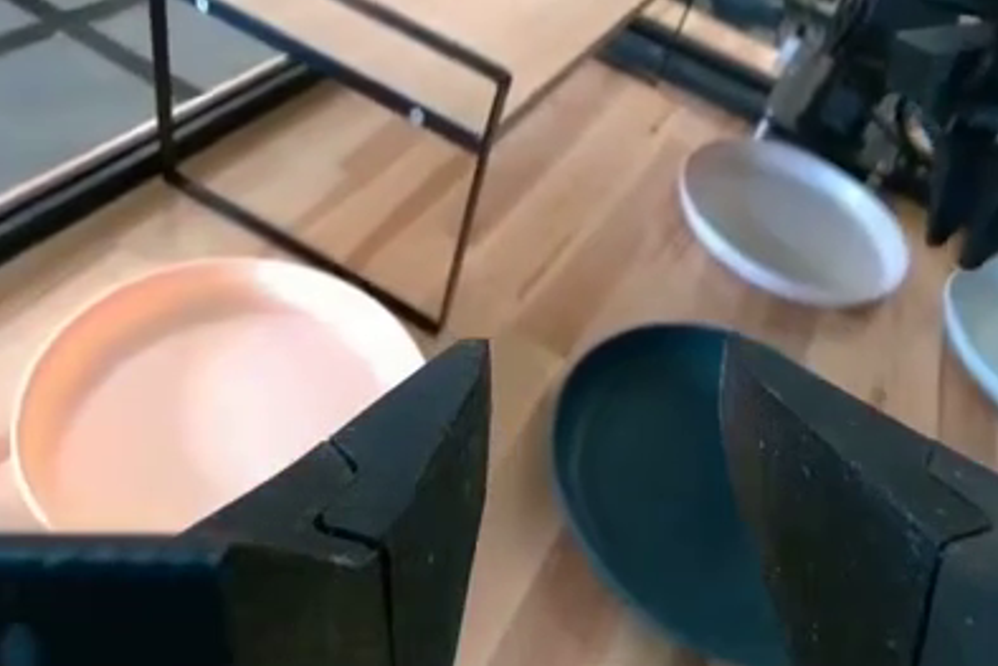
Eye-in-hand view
Prompt: Need to know: does aligning with the black plate at (642, 469) require a leftward move of the jaws?
Response: No.

